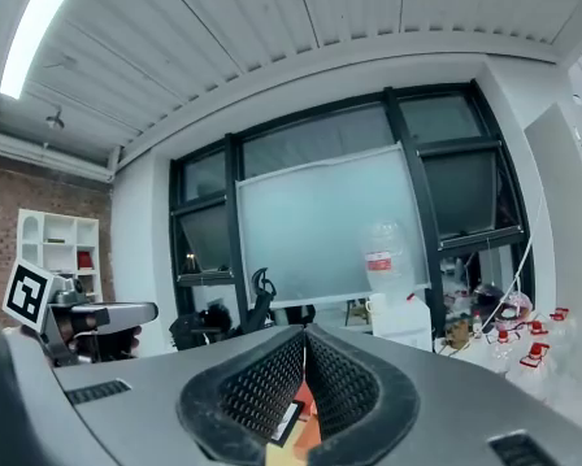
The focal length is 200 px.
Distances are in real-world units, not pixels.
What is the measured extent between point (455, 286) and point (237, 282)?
81.84 inches

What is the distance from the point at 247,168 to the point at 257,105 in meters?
0.63

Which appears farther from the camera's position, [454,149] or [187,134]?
[187,134]

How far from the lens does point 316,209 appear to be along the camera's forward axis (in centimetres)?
164.2

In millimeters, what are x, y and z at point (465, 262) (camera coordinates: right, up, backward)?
(1677, -304, -1471)

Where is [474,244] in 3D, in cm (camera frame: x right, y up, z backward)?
(138.1, -9.8, -112.3)

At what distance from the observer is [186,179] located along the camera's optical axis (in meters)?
2.26

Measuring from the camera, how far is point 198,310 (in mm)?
2115

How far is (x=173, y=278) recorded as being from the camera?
80.38 inches

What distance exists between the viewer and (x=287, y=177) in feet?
5.71

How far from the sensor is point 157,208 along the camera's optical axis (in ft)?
6.55

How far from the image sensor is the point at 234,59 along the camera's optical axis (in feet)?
4.34

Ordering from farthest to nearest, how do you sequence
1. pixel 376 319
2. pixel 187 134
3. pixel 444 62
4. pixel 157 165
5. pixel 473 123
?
pixel 157 165 > pixel 187 134 > pixel 473 123 > pixel 444 62 > pixel 376 319

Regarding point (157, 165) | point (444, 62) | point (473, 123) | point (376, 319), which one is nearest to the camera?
point (376, 319)

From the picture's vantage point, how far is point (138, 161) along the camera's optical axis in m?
2.11

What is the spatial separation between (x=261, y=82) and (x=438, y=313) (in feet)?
7.80

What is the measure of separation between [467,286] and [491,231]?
2.211 feet

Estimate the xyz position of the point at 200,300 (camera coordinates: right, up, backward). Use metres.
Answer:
(-1.028, -0.761, -2.101)

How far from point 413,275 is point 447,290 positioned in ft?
3.34

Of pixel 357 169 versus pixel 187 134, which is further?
pixel 187 134

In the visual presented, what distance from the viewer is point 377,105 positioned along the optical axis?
1560 mm

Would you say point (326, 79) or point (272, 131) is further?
point (272, 131)

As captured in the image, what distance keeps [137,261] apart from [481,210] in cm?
351.6
